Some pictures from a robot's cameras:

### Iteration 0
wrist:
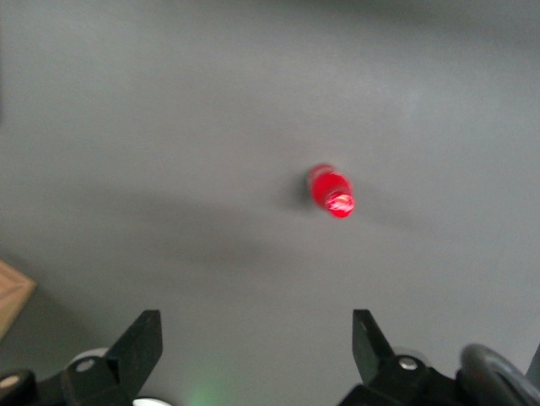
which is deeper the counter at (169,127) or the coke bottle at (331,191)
the counter

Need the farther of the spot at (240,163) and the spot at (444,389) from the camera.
the spot at (240,163)

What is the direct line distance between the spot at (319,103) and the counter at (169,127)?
22.3 centimetres

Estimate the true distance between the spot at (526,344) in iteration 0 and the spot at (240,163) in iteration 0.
59.0 centimetres

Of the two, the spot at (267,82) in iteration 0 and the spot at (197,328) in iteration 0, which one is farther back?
the spot at (197,328) in iteration 0


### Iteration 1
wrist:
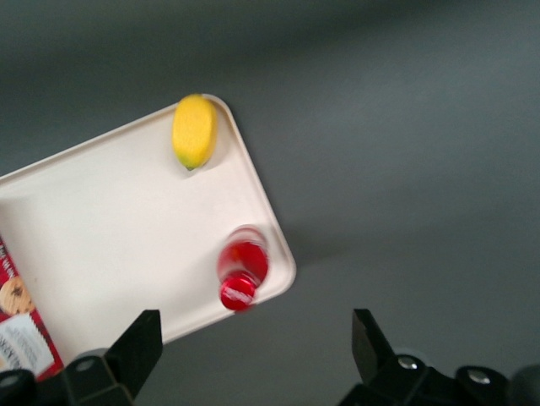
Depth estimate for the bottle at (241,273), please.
25.9 centimetres

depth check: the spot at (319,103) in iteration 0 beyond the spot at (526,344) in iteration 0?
no

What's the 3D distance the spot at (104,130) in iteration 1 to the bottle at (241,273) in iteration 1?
26.8 centimetres

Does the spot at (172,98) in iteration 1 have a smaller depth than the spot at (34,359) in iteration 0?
yes

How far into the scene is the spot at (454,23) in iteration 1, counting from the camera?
39.9 centimetres

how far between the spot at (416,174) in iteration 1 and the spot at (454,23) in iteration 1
19.2 centimetres

